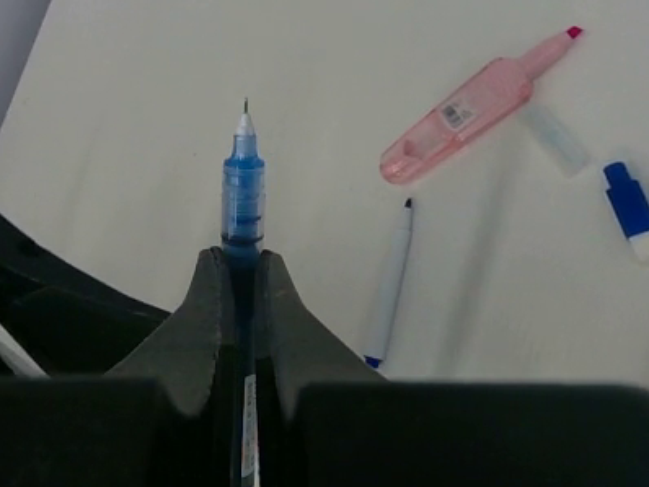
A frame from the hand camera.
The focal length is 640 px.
* **the pink highlighter seen at (503,85) range from camera:** 31 cm
* **the pale pink pen cap seen at (553,48) range from camera:** 30 cm
* **the small dark blue cap seen at (626,194) range from camera:** 26 cm
